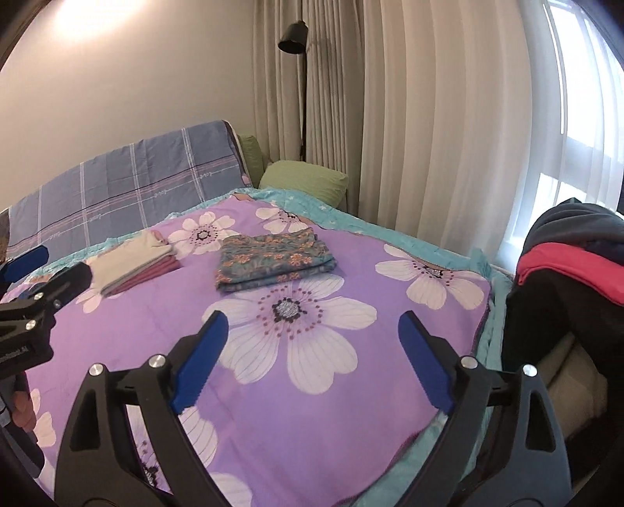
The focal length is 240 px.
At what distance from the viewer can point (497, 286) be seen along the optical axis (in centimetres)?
36.6

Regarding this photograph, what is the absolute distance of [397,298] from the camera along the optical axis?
38.4 cm

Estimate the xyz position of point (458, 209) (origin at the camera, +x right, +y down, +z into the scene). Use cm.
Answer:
(54.4, -14.2, 76.5)

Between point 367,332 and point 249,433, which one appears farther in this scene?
point 367,332

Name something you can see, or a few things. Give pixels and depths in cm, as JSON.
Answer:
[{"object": "folded teal floral garment", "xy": [273, 257], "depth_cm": 44.0}, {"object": "purple flowered bedspread", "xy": [312, 429], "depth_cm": 20.3}]

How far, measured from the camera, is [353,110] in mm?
932

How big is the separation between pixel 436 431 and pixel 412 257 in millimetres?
392

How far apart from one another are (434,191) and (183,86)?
1.517 metres

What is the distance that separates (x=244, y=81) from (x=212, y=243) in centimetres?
135.2

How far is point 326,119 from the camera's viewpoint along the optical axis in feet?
3.401

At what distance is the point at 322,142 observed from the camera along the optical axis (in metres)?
1.116

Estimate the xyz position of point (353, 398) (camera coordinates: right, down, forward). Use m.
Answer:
(0.047, 0.175, 0.235)

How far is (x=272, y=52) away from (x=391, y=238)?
1.373 metres

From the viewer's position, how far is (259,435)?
7.57 inches

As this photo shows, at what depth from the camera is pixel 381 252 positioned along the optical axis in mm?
526

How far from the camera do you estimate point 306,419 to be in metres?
0.212

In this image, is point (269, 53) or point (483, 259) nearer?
point (483, 259)

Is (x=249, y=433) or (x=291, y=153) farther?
(x=291, y=153)
